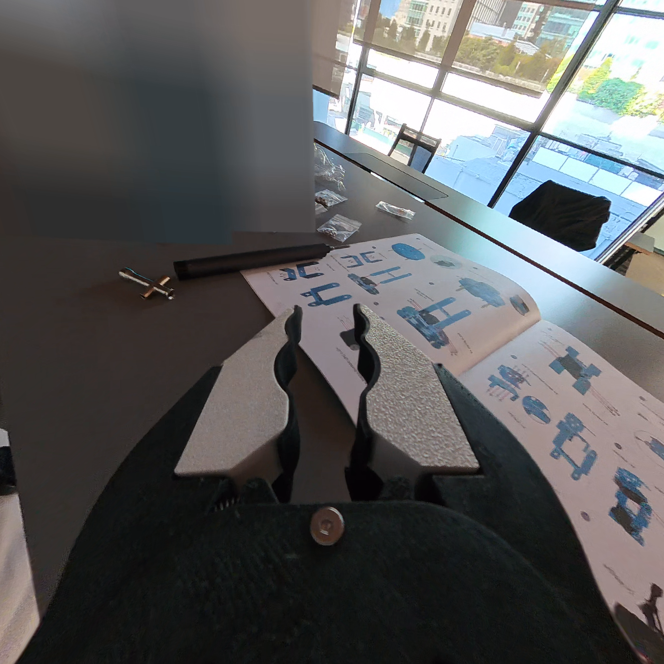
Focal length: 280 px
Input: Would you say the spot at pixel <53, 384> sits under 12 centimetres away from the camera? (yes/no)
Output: no
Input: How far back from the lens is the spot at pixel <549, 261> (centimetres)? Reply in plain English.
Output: Looking through the camera, the spot at pixel <549, 261> is about 46.1 centimetres away.
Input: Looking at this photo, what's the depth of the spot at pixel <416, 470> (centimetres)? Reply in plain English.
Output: The z-distance from the camera to the spot at pixel <416, 470> is 6.3 centimetres.
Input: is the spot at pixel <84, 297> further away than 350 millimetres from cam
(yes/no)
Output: no
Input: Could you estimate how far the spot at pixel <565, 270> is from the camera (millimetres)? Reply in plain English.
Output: The spot at pixel <565, 270> has a depth from the camera of 448 millimetres.
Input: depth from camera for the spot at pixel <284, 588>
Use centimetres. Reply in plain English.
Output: The range from the camera to the spot at pixel <284, 588> is 4.3 centimetres.
